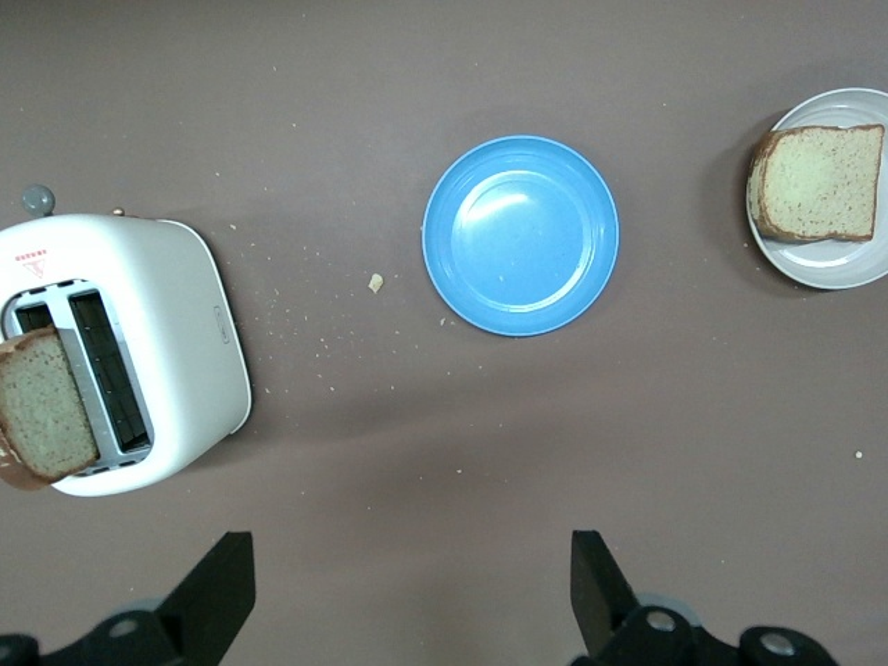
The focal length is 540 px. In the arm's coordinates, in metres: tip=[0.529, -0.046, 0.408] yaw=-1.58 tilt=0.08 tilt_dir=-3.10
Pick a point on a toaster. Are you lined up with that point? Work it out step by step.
Toaster: pixel (131, 292)
Where the gripper would land: (437, 331)
Offset right in the picture ≈ -0.229 m
Offset up in the picture ≈ 0.061 m
Picture right, in the arm's axes = (cos(yaw), sin(yaw)) = (cos(-1.58), sin(-1.58)) = (-0.009, -1.000)
Picture up, in the arm's axes = (-sin(yaw), cos(yaw)) = (1.000, -0.009)
Move = offset right · picture right + offset up · picture up = -0.229 · (-0.009, -1.000) + 0.061 · (1.000, -0.009) = (0.063, 0.228) m
Target = tip + move = (0.529, -0.046) + (0.063, 0.228) = (0.592, 0.182) m
Distance to move = √(0.063² + 0.228²) = 0.237 m
Lined up (within 0.02 m)? 0.237 ≥ 0.02, so no
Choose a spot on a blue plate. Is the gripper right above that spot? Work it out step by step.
Blue plate: pixel (519, 228)
Where the gripper would land: (437, 331)
Offset right in the picture ≈ 0.088 m
Offset up in the picture ≈ 0.107 m
Picture right, in the arm's axes = (cos(yaw), sin(yaw)) = (cos(-1.58), sin(-1.58)) = (-0.009, -1.000)
Picture up, in the arm's axes = (-sin(yaw), cos(yaw)) = (1.000, -0.009)
Move = offset right · picture right + offset up · picture up = 0.088 · (-0.009, -1.000) + 0.107 · (1.000, -0.009) = (0.106, -0.089) m
Target = tip + move = (0.529, -0.046) + (0.106, -0.089) = (0.635, -0.135) m
Distance to move = √(0.106² + (-0.089)²) = 0.138 m
Lined up (within 0.02 m)? 0.138 ≥ 0.02, so no
